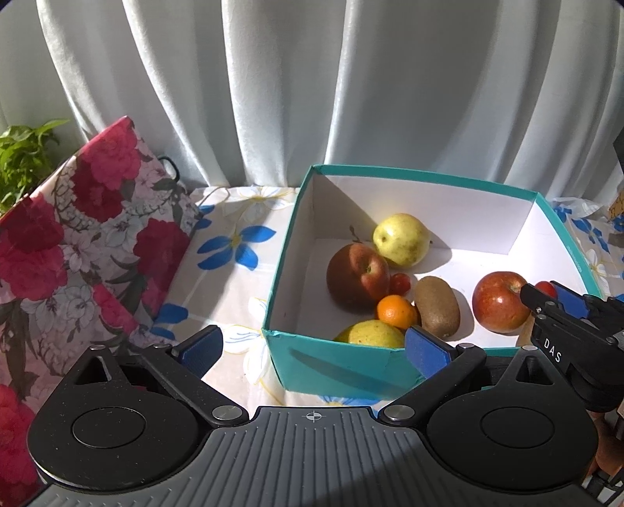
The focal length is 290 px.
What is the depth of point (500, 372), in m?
0.08
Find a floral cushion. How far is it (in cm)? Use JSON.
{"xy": [92, 250], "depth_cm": 24.8}
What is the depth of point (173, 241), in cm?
34.5
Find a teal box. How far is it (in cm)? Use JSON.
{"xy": [486, 227], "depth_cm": 32.3}
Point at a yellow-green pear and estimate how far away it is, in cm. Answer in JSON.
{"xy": [401, 238], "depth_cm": 30.2}
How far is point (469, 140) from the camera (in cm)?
40.4
